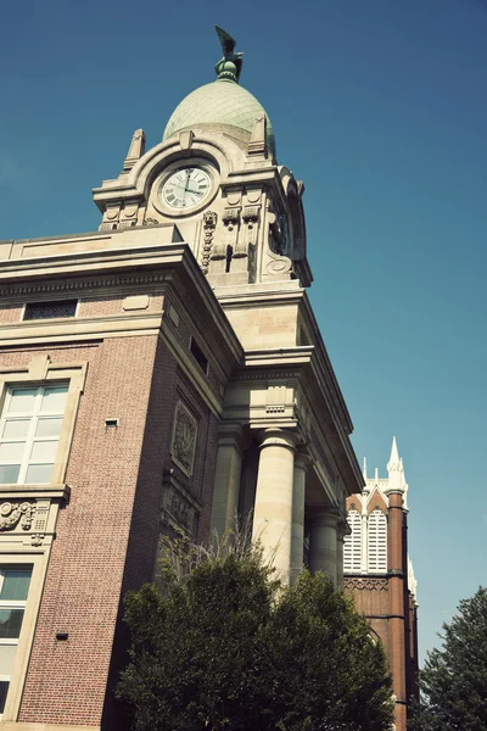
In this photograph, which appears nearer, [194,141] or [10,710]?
[10,710]

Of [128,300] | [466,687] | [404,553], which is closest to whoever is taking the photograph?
[128,300]

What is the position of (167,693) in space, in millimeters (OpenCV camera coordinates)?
(-1544, 6658, 16875)

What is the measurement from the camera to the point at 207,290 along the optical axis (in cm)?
2522

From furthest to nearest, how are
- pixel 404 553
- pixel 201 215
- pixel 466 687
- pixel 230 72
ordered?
1. pixel 404 553
2. pixel 230 72
3. pixel 201 215
4. pixel 466 687

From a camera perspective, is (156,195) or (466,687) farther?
(156,195)

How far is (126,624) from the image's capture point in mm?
19250

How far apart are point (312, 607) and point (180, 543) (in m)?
4.41

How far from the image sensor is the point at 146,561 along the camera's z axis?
20.8m

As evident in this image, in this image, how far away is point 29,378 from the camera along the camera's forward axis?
23219 mm

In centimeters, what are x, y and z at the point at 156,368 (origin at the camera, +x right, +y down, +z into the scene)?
(-235, 8, 2244)

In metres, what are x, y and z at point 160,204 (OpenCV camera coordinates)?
(-3.77, -7.30, 37.62)

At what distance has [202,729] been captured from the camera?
669 inches

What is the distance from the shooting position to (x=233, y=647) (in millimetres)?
16969

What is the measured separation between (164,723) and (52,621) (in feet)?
13.2

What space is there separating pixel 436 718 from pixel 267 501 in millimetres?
12102

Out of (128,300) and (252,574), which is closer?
(252,574)

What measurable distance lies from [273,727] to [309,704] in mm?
956

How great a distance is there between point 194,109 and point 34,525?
1142 inches

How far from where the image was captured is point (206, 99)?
144 feet

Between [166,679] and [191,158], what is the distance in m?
26.6

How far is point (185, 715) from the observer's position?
54.6ft

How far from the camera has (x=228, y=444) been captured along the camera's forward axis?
1081 inches
